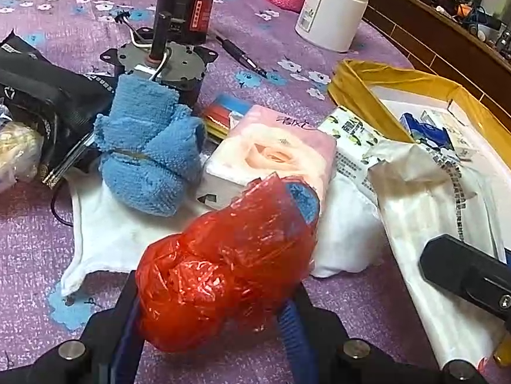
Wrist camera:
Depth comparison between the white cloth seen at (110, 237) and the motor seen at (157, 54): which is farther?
The motor.
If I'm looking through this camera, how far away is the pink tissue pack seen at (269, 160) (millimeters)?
Around 165 mm.
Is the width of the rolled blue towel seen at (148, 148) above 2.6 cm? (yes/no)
Yes.
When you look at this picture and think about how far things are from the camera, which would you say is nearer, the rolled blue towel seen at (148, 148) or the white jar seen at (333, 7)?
The rolled blue towel.
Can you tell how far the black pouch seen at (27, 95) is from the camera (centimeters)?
Around 17.2 cm.
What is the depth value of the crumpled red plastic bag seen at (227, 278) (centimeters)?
Around 9.3 cm.
